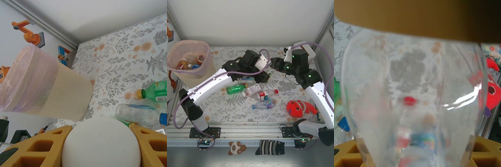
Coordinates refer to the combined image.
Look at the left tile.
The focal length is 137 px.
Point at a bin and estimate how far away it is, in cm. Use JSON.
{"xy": [41, 87], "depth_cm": 44.7}
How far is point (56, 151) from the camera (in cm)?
6.0
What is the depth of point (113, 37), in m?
0.685
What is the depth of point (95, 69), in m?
0.685
